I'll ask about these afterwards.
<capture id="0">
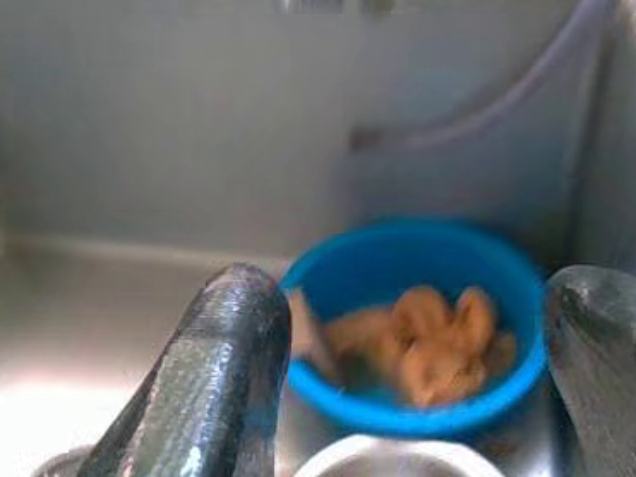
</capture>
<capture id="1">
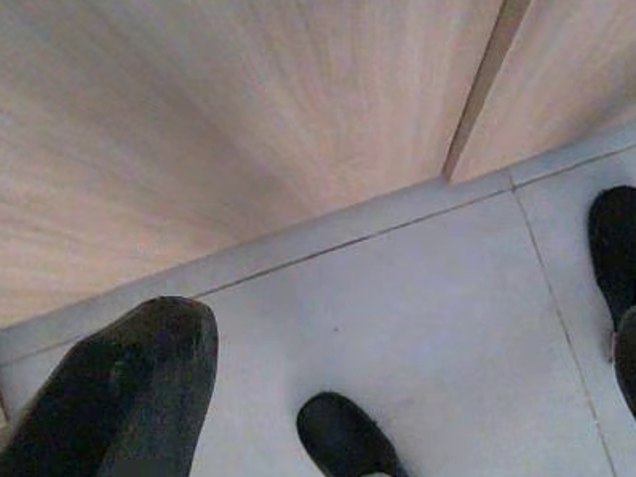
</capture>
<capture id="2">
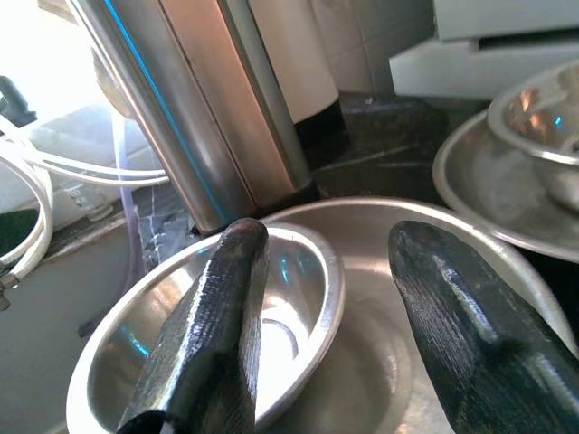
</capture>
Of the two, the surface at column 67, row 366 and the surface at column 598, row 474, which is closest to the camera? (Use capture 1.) surface at column 67, row 366
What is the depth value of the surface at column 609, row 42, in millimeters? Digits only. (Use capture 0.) 326
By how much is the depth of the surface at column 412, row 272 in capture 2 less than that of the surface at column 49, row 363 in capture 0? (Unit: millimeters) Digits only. 382
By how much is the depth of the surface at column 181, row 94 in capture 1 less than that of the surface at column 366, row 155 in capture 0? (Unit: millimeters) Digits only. 173
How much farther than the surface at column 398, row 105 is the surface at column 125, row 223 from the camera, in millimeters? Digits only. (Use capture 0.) 121
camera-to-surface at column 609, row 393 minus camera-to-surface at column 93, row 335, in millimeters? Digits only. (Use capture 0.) -399
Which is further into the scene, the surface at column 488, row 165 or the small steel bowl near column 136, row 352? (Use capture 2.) surface at column 488, row 165
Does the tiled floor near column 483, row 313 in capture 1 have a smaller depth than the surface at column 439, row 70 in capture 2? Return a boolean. False
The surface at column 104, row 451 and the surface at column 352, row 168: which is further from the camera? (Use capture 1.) surface at column 352, row 168
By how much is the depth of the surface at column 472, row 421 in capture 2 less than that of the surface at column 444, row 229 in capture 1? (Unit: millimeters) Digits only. 590
